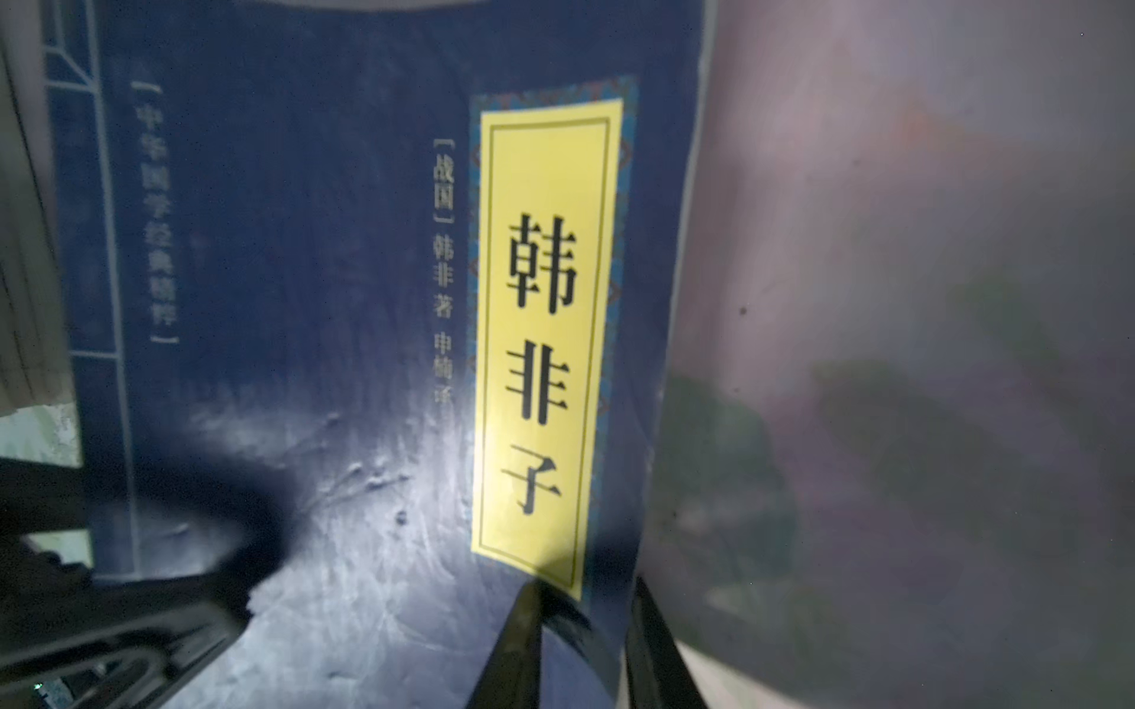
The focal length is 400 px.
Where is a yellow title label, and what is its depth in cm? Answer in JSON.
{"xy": [550, 151], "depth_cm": 6.9}
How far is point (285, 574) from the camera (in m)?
0.109
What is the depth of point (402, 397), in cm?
9.1
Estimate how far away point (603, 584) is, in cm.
8.5
